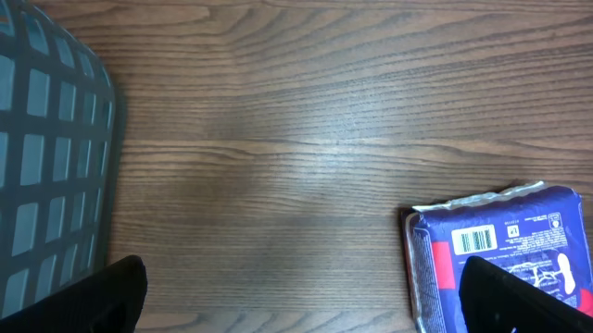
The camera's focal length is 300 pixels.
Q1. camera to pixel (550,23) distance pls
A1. 284mm

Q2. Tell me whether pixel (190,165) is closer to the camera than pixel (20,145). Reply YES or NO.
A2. NO

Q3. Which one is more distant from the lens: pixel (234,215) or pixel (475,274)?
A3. pixel (234,215)

